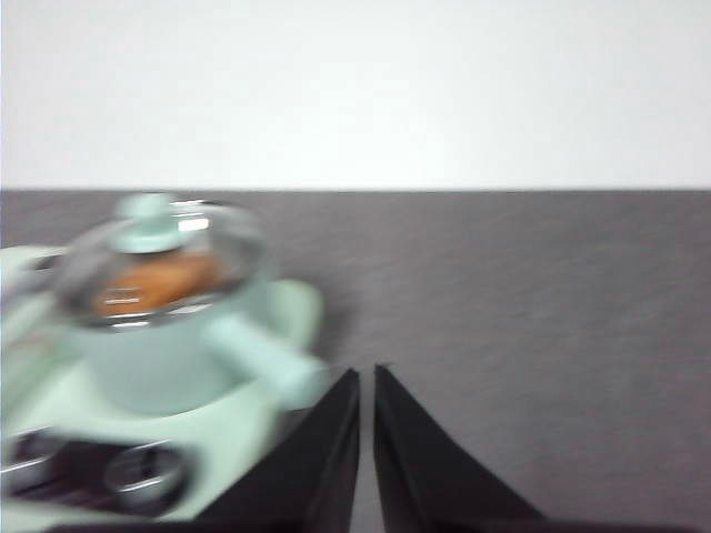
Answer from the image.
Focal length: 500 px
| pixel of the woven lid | Not in the image. |
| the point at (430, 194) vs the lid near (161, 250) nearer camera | The lid near (161, 250). |
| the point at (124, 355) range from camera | 32.4 centimeters. |
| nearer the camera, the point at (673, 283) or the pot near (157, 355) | The pot near (157, 355). |
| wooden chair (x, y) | Not found. |
